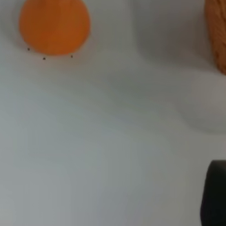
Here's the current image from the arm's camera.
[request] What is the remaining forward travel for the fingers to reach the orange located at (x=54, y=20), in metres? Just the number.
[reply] 0.342
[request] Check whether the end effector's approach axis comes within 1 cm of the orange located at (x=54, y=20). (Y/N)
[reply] N
